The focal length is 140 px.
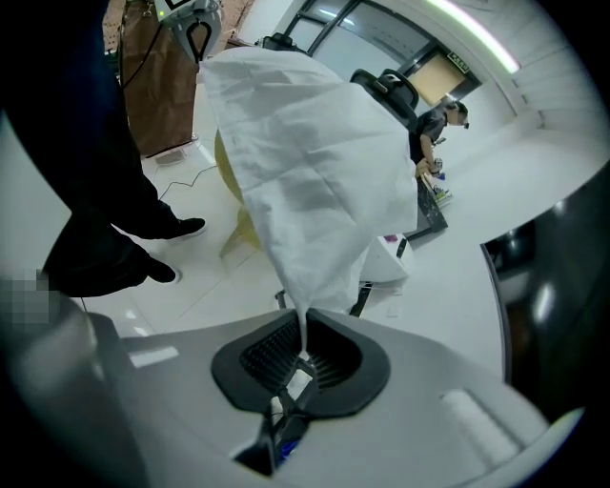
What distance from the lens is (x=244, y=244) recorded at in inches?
35.56

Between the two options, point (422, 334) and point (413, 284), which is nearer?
point (422, 334)

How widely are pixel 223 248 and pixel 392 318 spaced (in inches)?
46.30

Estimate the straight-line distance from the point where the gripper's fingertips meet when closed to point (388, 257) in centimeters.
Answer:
98.0

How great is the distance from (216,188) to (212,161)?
294 mm

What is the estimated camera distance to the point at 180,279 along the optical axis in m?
0.64

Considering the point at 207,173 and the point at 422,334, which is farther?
the point at 207,173

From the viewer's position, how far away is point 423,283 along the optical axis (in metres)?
0.81

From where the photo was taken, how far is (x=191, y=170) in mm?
866

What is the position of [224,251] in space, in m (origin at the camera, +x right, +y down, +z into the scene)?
(-0.507, 0.074, 0.820)

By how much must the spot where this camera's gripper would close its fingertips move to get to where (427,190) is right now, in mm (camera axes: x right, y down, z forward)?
(1001, -456, 836)

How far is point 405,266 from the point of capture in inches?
35.64

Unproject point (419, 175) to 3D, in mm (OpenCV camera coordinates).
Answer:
(980, -548, 995)

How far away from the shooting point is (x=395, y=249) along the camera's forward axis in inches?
36.62

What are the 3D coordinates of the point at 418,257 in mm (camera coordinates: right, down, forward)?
(959, 159, 1040)

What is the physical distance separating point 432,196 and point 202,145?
6.667ft

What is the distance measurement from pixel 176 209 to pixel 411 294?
5.506 ft

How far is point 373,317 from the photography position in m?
0.93

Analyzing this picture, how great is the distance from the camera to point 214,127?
1.13m

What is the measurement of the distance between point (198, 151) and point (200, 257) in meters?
0.94

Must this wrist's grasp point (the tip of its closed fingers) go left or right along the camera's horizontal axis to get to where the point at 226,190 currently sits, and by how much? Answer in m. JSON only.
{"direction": "left", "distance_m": 0.594}

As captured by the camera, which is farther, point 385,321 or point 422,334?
point 385,321

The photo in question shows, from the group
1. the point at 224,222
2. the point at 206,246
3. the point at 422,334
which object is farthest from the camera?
the point at 224,222

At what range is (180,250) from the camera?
2.253 ft

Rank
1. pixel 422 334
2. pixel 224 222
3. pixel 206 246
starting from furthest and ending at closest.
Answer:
pixel 224 222 > pixel 206 246 > pixel 422 334

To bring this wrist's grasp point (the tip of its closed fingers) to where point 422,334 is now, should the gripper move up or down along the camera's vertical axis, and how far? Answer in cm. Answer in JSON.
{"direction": "down", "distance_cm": 45.9}

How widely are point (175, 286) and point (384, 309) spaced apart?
1.35 meters
